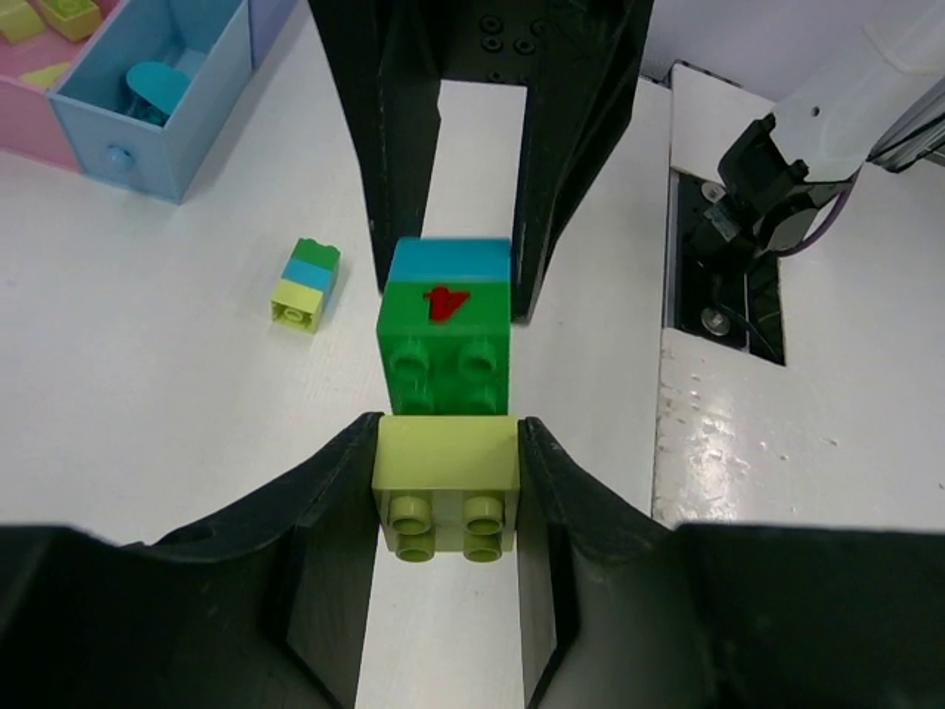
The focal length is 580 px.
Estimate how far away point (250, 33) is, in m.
0.48
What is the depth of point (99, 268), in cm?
40.5
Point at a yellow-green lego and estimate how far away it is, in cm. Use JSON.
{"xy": [448, 486], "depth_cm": 11.9}
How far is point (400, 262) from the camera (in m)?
0.15
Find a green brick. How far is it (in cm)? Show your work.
Location: (445, 368)
Edges: (380, 348), (508, 348)
Apparent span = 508 - 380 = 128 px
Real span ≈ 3.1 cm
Depth = focal length * real span / apparent span = 580 * 3.1 / 128 = 14.0 cm
